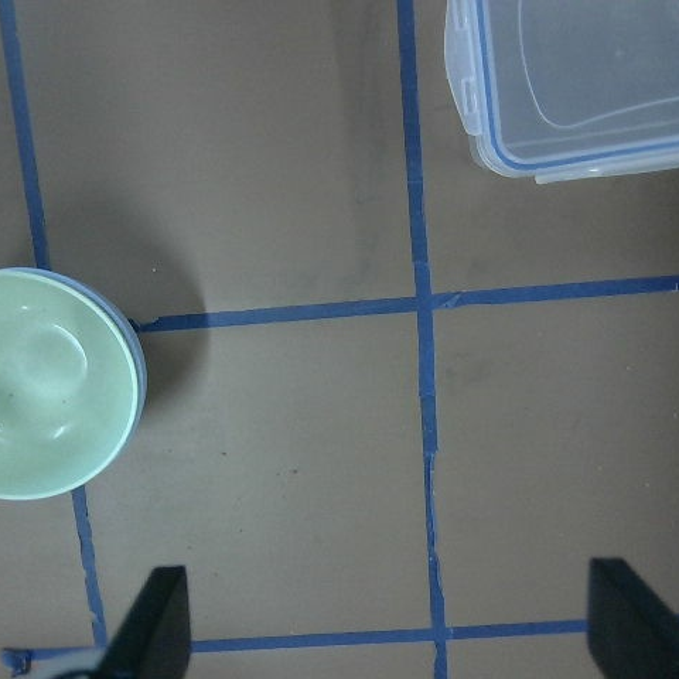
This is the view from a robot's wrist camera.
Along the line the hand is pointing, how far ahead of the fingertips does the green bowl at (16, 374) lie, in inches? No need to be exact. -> approx. 11 inches
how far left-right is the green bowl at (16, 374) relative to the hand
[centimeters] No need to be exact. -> left 22 centimeters
